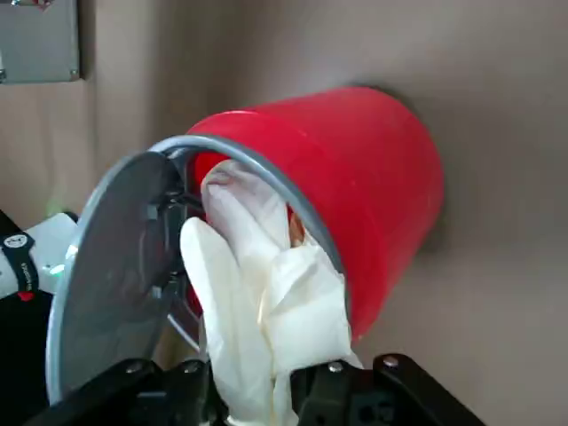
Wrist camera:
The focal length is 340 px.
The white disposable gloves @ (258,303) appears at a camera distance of 13cm.
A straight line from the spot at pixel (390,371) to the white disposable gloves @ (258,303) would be 5cm long.
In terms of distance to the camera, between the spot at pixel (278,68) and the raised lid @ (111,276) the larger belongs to the spot at pixel (278,68).
